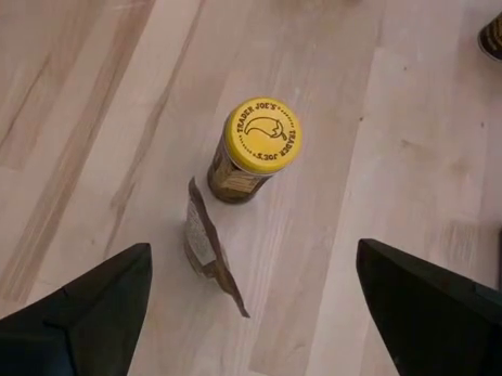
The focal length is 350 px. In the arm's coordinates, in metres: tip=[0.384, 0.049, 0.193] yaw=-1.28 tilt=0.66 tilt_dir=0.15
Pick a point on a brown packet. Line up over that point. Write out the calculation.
Brown packet: pixel (202, 228)
Spot straight below the gripper: (214, 279)
Offset right in the picture ≈ -0.009 m
Offset up in the picture ≈ 0.028 m
Picture right, in the arm's axes = (cos(yaw), sin(yaw)) = (cos(-1.28), sin(-1.28)) = (0.287, -0.958)
Picture up, in the arm's axes = (-sin(yaw), cos(yaw)) = (0.958, 0.287)
Move = offset right · picture right + offset up · picture up = -0.009 · (0.287, -0.958) + 0.028 · (0.958, 0.287) = (0.024, 0.017) m
Goal = tip + move = (0.384, 0.049) + (0.024, 0.017) = (0.408, 0.066) m
Length of the move = √(0.024² + 0.017²) = 0.029 m
Lined up before moving (within 0.02 m)? 0.029 ≥ 0.02, so no
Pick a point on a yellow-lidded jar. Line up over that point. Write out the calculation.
Yellow-lidded jar: pixel (257, 151)
Spot straight below the gripper: (214, 279)
Offset right in the picture ≈ 0.024 m
Offset up in the picture ≈ 0.075 m
Picture right, in the arm's axes = (cos(yaw), sin(yaw)) = (cos(-1.28), sin(-1.28)) = (0.287, -0.958)
Picture up, in the arm's axes = (-sin(yaw), cos(yaw)) = (0.958, 0.287)
Move = offset right · picture right + offset up · picture up = 0.024 · (0.287, -0.958) + 0.075 · (0.958, 0.287) = (0.079, -0.001) m
Goal = tip + move = (0.384, 0.049) + (0.079, -0.001) = (0.463, 0.048) m
Length of the move = √(0.079² + (-0.001)²) = 0.079 m
Lined up before moving (within 0.02 m)? 0.079 ≥ 0.02, so no
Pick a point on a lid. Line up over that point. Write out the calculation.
Lid: pixel (262, 126)
Spot straight below the gripper: (214, 279)
Offset right in the picture ≈ 0.028 m
Offset up in the picture ≈ 0.092 m
Picture right, in the arm's axes = (cos(yaw), sin(yaw)) = (cos(-1.28), sin(-1.28)) = (0.287, -0.958)
Picture up, in the arm's axes = (-sin(yaw), cos(yaw)) = (0.958, 0.287)
Move = offset right · picture right + offset up · picture up = 0.028 · (0.287, -0.958) + 0.092 · (0.958, 0.287) = (0.096, 0.000) m
Goal = tip + move = (0.384, 0.049) + (0.096, 0.000) = (0.480, 0.049) m
Length of the move = √(0.096² + 0.000²) = 0.096 m
Lined up before moving (within 0.02 m)? 0.096 ≥ 0.02, so no
